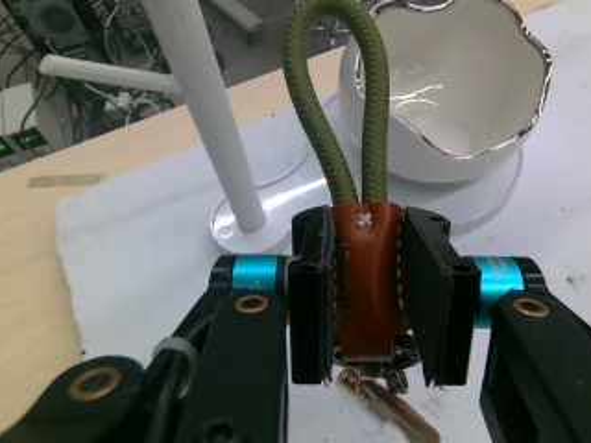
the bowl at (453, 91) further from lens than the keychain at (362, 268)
Yep.

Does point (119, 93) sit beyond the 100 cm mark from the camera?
Yep.

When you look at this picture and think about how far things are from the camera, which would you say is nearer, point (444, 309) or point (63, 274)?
Pretty sure it's point (444, 309).

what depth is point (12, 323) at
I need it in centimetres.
29.5 cm or so.

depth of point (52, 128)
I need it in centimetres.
Around 125.0 cm.

